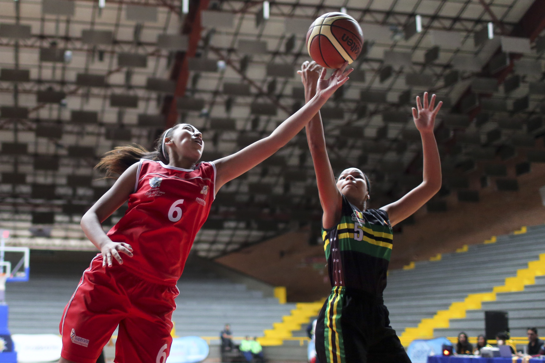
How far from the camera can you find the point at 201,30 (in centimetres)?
1427

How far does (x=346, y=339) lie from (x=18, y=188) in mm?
24027

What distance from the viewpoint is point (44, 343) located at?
10.3 meters

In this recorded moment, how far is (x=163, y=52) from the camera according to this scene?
16.5 metres

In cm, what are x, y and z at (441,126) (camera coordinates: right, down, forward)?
(616, -202, 1936)

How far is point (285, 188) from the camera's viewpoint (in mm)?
22141

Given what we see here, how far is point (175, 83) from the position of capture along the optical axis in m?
16.1

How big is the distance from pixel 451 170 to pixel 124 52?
12798mm

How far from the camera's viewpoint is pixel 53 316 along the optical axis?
1678 cm

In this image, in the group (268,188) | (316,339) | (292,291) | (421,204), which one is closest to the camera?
(316,339)

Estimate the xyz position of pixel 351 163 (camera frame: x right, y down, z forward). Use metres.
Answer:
(3.25, -0.74, 21.92)

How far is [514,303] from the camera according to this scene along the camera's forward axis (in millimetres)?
12898

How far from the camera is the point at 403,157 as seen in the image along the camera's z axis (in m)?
22.3

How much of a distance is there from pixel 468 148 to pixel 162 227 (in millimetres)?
20448

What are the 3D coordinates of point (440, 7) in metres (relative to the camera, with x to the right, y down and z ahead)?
(5.06, -5.23, 16.00)

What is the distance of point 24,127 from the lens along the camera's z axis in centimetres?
1902

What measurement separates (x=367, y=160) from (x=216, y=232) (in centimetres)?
1043

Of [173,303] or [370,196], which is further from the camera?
[370,196]

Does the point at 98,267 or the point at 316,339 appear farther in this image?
the point at 316,339

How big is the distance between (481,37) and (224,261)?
19.9 metres

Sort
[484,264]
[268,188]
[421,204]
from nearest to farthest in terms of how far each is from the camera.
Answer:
[421,204] < [484,264] < [268,188]

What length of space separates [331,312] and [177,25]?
14649 mm

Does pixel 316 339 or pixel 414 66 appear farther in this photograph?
pixel 414 66
